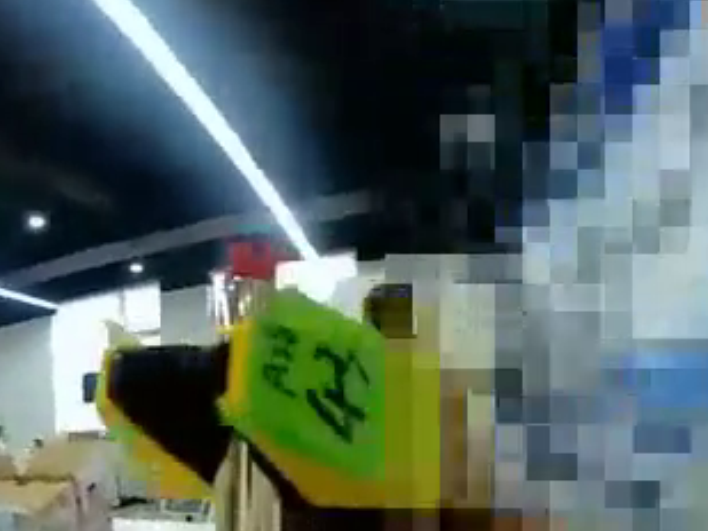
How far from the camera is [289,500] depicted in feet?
0.226

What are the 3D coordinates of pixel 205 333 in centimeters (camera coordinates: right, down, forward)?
(-164.4, 73.2, 513.3)

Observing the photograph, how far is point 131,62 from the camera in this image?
2.419m

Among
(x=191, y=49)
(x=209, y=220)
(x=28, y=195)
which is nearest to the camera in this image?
(x=191, y=49)

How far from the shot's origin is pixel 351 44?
266.9 cm

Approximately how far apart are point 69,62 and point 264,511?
9.625 feet

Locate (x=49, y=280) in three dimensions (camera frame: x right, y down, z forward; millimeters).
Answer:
(-3340, 28, 4621)

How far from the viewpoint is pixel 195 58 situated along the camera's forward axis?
2.498 meters

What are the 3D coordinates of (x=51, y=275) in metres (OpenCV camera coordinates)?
(-3.193, -0.022, 4.467)

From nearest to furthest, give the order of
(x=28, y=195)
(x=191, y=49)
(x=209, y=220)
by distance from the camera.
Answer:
(x=191, y=49) → (x=28, y=195) → (x=209, y=220)

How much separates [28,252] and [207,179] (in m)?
2.125

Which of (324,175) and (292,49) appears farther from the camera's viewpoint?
(324,175)

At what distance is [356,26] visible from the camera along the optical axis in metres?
2.535

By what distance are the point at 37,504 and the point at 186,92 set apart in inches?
85.95

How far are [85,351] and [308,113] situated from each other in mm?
4030

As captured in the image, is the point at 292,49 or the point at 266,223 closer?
the point at 292,49

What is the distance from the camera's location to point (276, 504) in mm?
67

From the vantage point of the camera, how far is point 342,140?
357.8 centimetres

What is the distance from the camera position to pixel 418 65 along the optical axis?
9.493 ft

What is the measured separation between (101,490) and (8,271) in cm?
490.2

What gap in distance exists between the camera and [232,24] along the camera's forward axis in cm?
233.5

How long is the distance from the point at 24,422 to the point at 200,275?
2884 millimetres

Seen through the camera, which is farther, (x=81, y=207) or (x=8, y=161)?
(x=81, y=207)
